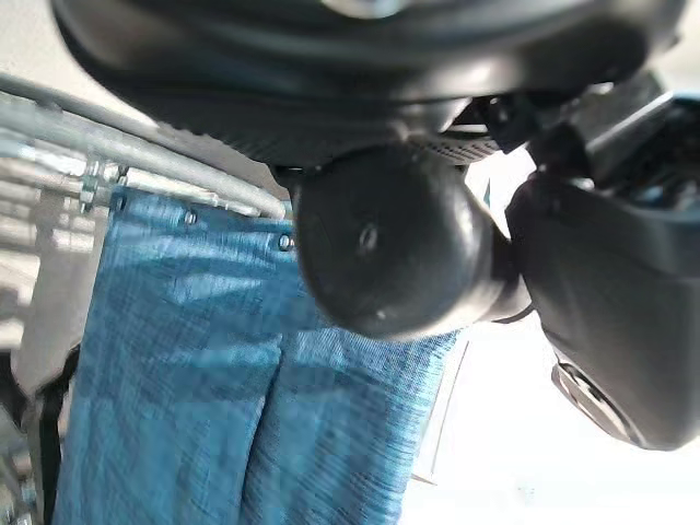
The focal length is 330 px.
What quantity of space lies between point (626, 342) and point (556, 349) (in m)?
0.022

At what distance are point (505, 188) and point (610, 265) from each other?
0.032m

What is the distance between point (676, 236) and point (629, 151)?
16mm

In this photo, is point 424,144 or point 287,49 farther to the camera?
point 424,144

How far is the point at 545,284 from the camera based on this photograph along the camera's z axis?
0.072m

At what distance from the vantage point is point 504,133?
6.5cm

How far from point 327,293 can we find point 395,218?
20mm

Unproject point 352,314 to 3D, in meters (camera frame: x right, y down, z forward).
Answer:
(-0.003, 0.008, 0.065)

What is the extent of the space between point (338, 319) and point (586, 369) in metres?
0.059

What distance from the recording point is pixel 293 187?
70 millimetres

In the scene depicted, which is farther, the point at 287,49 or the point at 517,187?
the point at 517,187

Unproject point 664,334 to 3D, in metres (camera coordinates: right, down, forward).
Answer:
(0.055, 0.011, 0.061)

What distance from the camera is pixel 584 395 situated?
0.087m

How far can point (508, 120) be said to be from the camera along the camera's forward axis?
63 millimetres

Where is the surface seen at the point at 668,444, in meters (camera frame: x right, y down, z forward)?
(0.068, 0.038, 0.074)

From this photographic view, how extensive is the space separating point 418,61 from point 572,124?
0.029 metres

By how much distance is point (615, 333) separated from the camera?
0.220 ft

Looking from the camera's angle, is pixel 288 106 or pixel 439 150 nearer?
pixel 288 106

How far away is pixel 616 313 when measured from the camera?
0.065m

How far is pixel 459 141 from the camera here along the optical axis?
0.244 ft

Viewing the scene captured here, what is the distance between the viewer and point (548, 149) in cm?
6.1
